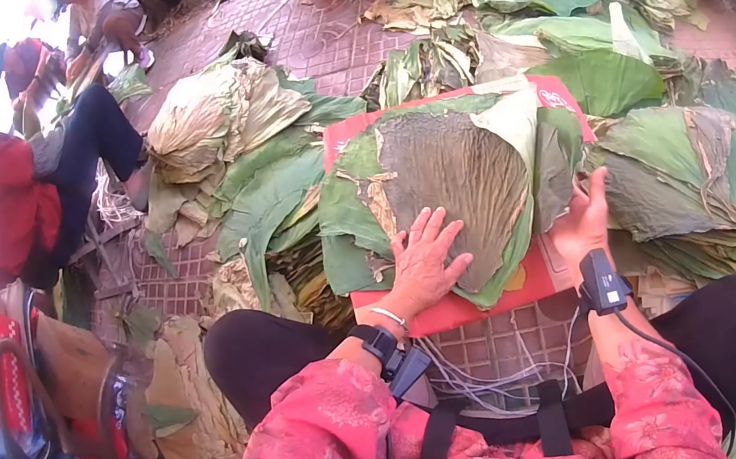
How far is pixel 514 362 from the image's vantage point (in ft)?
2.130

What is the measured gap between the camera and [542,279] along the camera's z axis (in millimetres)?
473

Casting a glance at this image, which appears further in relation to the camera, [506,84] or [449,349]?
[449,349]

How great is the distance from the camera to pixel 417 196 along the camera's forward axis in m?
0.551

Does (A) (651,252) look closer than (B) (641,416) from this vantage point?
No

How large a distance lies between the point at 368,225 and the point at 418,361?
0.221 m

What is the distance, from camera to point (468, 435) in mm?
347

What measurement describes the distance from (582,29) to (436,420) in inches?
36.92

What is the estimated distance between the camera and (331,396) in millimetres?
347

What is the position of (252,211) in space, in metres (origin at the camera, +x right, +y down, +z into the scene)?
(-0.303, -0.040, 0.923)

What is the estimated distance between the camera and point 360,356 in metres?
0.399

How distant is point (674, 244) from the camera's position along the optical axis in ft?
1.324

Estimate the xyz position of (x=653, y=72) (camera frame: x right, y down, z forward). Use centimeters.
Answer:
(56.9, -32.6, 53.6)

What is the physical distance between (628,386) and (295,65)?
1240 millimetres

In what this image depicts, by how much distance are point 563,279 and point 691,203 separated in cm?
22.2

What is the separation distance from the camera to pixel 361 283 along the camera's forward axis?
0.539 meters

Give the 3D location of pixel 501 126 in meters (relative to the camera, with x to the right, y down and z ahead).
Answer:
(0.188, -0.149, 0.491)

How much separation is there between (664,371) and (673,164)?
35.2 centimetres

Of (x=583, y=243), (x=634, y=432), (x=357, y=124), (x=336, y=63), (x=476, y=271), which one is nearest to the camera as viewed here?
(x=634, y=432)

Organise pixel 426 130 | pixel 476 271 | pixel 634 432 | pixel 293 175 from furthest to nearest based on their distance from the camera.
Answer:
pixel 293 175
pixel 426 130
pixel 476 271
pixel 634 432

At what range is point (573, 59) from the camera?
628 mm

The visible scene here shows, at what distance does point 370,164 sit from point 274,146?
50.2 cm

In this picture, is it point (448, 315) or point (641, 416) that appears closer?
point (641, 416)
